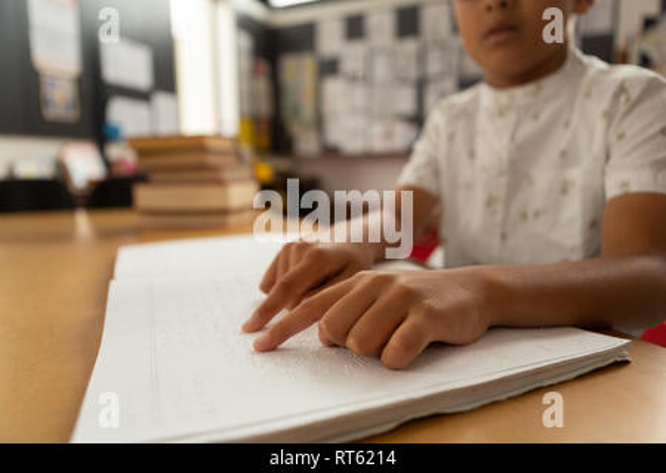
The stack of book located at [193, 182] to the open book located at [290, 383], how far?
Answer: 29.4 inches
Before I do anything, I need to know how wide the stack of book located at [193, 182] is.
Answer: 9.3 inches
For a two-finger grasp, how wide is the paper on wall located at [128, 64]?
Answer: 9.4 inches
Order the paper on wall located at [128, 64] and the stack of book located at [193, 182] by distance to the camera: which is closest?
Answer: The stack of book
